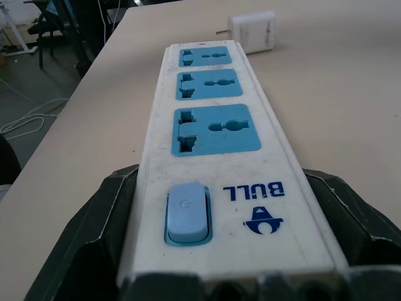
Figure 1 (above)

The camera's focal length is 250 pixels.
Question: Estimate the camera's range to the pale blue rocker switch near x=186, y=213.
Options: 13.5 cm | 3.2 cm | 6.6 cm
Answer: 6.6 cm

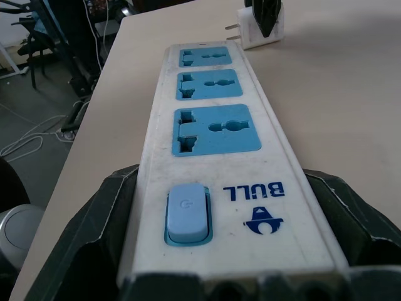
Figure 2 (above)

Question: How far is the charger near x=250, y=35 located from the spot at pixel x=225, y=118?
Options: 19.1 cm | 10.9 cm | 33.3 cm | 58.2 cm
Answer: 19.1 cm

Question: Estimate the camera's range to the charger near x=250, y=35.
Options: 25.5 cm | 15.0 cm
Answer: 25.5 cm

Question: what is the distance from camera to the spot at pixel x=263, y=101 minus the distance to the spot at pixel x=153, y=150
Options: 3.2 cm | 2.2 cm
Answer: 2.2 cm

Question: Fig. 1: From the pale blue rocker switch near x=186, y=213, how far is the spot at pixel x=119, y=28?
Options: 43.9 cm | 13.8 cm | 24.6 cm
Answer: 43.9 cm

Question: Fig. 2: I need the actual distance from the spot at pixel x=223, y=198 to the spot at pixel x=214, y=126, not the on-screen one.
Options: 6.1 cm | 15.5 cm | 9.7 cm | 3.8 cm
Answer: 3.8 cm

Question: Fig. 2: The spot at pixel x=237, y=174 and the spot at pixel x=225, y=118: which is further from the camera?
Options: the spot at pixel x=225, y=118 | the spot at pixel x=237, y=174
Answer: the spot at pixel x=225, y=118

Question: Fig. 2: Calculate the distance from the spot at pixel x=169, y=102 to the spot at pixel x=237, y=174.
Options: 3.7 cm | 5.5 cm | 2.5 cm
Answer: 5.5 cm

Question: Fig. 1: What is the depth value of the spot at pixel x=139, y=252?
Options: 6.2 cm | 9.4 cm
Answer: 6.2 cm

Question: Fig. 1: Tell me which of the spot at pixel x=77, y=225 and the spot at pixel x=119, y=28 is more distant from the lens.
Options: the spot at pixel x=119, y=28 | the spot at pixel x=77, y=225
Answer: the spot at pixel x=119, y=28

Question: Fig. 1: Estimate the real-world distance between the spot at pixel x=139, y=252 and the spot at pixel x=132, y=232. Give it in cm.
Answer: 0.7 cm

